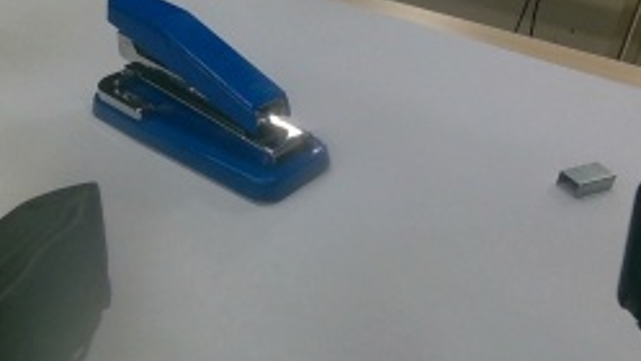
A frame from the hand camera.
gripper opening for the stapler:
0.057 metres
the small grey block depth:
0.261 metres
